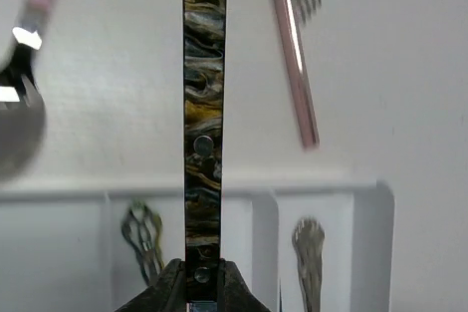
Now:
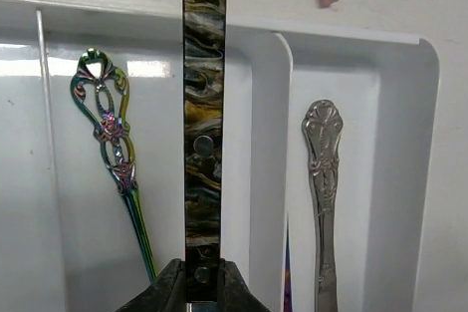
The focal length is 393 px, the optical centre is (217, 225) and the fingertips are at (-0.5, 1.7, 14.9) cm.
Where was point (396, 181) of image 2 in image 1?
[368, 280]
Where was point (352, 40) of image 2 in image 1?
[325, 189]
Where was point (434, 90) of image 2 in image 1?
[391, 218]
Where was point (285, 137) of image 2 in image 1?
[276, 254]
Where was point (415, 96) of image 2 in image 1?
[378, 218]
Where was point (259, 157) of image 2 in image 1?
[258, 269]
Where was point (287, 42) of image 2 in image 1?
[276, 195]
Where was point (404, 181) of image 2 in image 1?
[374, 282]
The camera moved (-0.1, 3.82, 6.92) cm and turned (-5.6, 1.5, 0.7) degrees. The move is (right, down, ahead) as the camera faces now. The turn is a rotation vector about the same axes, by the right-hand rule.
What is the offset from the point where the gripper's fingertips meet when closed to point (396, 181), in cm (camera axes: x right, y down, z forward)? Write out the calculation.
In image 1: (368, 280)
Lens distortion: small
With the camera's turn undone = (368, 280) rotated by (5.6, -1.5, -0.7) degrees = (355, 239)
Parallax in y = 239 - 181 = 58 px
Pixels from centre = 239 - 225 = 14 px
Depth = (focal length * move down - pixels from centre * move ahead) / parallax = (393 * 3.82 - 14 * 6.92) / 58 = (1501.26 - 96.88) / 58 = 1404.38 / 58 = 24.2 cm
Right of the camera = (x - centre x) * depth / focal length = (396 - 217) * 24.2 / 393 = 11.0 cm
Down from the camera = (y - centre y) * depth / focal length = (181 - 225) * 24.2 / 393 = -2.7 cm
Offset = (right, down, depth) - fingertips = (11.0, -2.7, 24.2) - (-0.5, 1.7, 14.9) = (11.5, -4.4, 9.3) cm
Between the fingers? no
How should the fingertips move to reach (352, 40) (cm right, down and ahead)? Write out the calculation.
In image 1: (325, 189)
Lens distortion: small
With the camera's turn undone = (325, 189) rotated by (5.6, -1.5, -0.7) degrees = (315, 149)
Parallax in y = 149 - 40 = 109 px
Pixels from centre = 149 - 225 = -76 px
Depth = (focal length * move down - pixels from centre * move ahead) / parallax = (393 * 3.82 - (-76) * 6.92) / 109 = (1501.26 - (-525.92)) / 109 = 2027.18 / 109 = 18.6 cm
Right of the camera = (x - centre x) * depth / focal length = (352 - 217) * 18.6 / 393 = 6.4 cm
Down from the camera = (y - centre y) * depth / focal length = (40 - 225) * 18.6 / 393 = -8.8 cm
Offset = (right, down, depth) - fingertips = (6.4, -8.8, 18.6) - (-0.5, 1.7, 14.9) = (6.9, -10.5, 3.7) cm
Between the fingers? no
